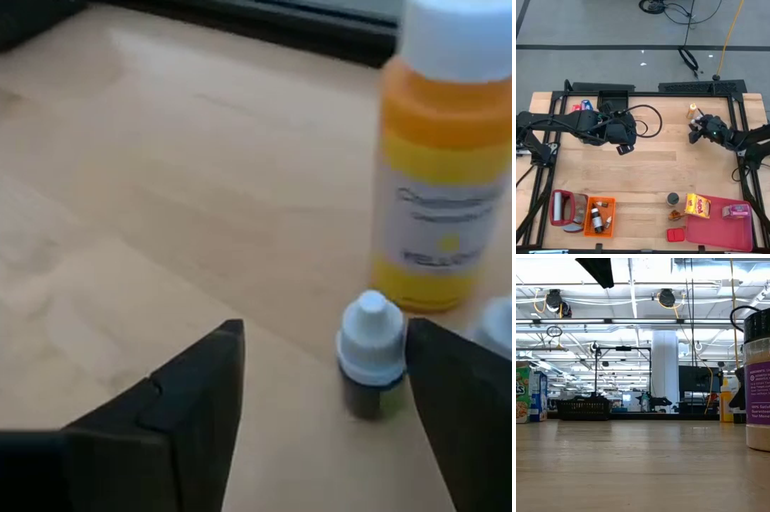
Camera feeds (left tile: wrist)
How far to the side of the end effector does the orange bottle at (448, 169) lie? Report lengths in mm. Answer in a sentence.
To line the gripper up with the orange bottle at (448, 169), it needs to move 28 mm to the right.

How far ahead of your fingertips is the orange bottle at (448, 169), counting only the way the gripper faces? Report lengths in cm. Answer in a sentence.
In the gripper's forward direction, the gap from the tips to the orange bottle at (448, 169) measures 1 cm.

